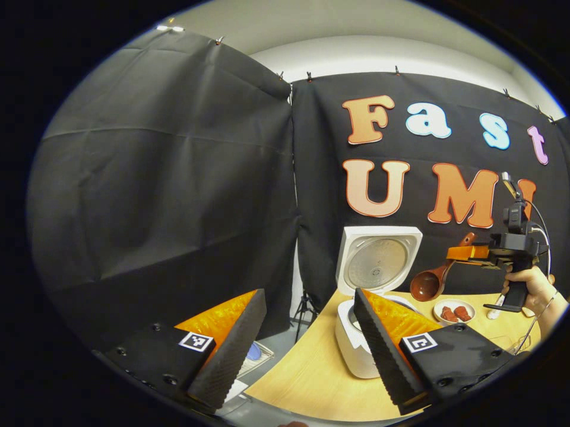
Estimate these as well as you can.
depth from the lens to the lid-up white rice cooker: 32.3 centimetres.
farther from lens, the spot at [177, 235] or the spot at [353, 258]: The spot at [177, 235].
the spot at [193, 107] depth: 52.3 centimetres.
